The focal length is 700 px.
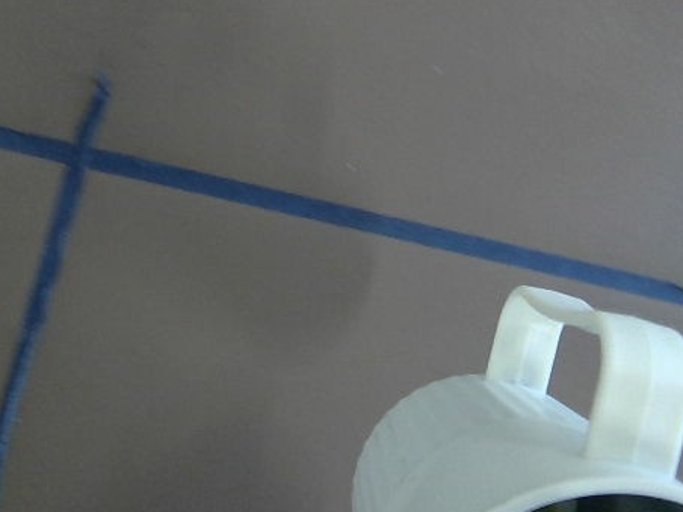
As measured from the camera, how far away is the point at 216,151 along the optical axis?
0.32 meters

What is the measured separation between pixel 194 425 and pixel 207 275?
0.223 ft

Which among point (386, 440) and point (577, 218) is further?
point (577, 218)

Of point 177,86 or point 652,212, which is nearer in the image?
point 177,86

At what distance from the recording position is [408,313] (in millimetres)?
331

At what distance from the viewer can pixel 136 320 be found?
31.3cm

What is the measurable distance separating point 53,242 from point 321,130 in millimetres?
129

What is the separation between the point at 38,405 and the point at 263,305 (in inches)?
4.25

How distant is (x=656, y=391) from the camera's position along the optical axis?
14.1cm

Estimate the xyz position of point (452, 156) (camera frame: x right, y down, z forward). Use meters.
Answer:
(0.052, -0.047, 0.333)

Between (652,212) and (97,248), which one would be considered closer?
(97,248)

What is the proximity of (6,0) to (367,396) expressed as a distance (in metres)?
0.24

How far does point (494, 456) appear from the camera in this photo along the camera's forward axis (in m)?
0.15

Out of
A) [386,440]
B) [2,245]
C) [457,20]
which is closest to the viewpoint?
[386,440]

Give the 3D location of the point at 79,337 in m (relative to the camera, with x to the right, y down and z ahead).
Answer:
(-0.116, 0.036, 0.310)

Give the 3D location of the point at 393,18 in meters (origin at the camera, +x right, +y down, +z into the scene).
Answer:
(0.024, -0.110, 0.327)

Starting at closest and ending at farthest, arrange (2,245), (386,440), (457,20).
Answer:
(386,440) < (2,245) < (457,20)

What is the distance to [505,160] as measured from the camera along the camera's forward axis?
0.34 m

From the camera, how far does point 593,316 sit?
6.71 inches

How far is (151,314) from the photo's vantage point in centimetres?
31.4

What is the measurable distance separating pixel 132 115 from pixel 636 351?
239mm

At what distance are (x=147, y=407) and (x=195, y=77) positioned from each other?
15.0cm

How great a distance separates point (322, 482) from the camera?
1.073 feet
